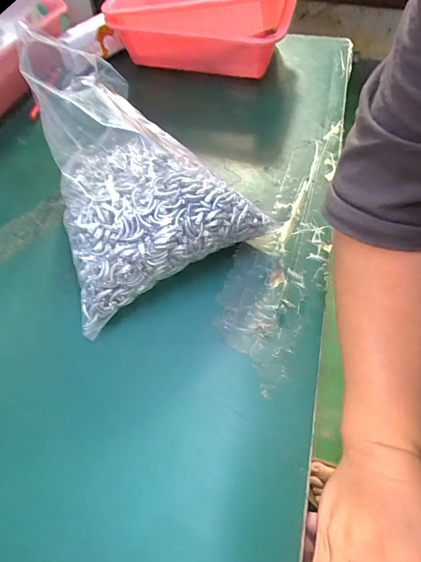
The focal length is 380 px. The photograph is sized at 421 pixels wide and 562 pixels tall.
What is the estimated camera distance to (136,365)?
324mm

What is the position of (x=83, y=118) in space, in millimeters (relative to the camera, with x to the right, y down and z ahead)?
(-103, -131, 307)

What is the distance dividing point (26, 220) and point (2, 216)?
0.097 ft

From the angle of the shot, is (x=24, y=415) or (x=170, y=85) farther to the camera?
(x=170, y=85)

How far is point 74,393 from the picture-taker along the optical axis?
315mm

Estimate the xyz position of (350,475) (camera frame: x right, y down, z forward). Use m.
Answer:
(0.099, 0.137, 0.267)

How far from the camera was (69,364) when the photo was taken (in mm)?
329

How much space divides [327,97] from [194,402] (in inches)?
18.41

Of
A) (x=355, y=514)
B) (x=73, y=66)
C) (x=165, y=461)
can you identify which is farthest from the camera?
(x=73, y=66)

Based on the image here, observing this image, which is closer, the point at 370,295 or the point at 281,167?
the point at 370,295

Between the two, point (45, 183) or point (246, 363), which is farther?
point (45, 183)

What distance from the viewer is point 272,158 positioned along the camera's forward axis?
1.545 ft

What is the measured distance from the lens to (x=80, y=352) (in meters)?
0.336

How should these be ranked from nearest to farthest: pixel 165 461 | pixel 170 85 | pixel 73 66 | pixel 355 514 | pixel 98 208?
pixel 355 514
pixel 165 461
pixel 98 208
pixel 73 66
pixel 170 85

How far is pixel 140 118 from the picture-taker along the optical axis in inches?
15.83

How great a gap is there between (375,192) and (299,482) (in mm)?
210

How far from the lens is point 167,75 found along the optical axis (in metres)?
0.585

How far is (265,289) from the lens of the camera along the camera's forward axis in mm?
364

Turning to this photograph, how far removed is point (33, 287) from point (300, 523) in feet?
1.011

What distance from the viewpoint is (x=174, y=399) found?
30.9cm

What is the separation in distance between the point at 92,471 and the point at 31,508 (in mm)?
46

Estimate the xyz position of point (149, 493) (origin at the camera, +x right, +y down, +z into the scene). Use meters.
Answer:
(-0.044, 0.153, 0.274)

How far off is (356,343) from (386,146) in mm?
134
